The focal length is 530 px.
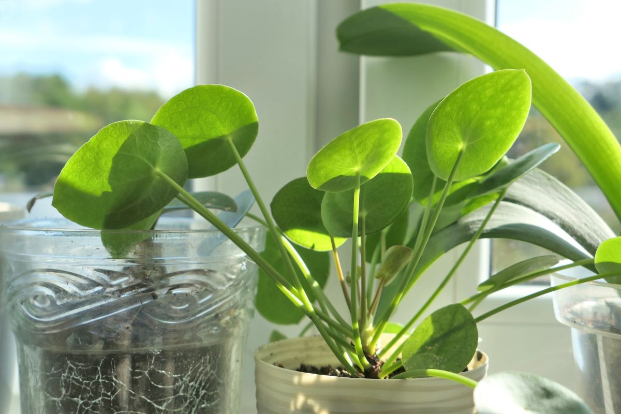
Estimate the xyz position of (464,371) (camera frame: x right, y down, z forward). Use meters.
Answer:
(0.12, 0.13, 0.43)

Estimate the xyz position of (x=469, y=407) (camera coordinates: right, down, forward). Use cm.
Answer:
(11, 14, 38)

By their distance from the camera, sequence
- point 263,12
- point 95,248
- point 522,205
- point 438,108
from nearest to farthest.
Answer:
point 438,108 < point 95,248 < point 522,205 < point 263,12

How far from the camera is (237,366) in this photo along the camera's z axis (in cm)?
48

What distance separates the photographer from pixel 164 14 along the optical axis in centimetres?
71

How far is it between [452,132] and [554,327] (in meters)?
0.42

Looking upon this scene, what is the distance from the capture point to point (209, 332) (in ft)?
1.42

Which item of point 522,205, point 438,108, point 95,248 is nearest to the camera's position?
point 438,108

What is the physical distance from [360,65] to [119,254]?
1.33 ft

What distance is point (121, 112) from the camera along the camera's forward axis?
71 cm

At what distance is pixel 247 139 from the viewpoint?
0.43m

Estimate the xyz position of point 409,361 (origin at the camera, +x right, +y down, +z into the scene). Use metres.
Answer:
(0.07, 0.10, 0.36)

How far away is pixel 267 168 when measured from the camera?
26.7 inches

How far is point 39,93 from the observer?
69cm

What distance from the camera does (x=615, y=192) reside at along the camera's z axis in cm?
49

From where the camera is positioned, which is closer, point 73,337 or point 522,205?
point 73,337

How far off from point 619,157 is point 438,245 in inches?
7.3

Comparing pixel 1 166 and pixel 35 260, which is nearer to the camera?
pixel 35 260

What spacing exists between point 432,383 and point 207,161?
239mm

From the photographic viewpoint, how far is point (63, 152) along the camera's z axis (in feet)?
2.27

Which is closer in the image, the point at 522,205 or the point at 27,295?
the point at 27,295

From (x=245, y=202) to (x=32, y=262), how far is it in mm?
178

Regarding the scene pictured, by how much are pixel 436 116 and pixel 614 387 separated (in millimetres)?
279
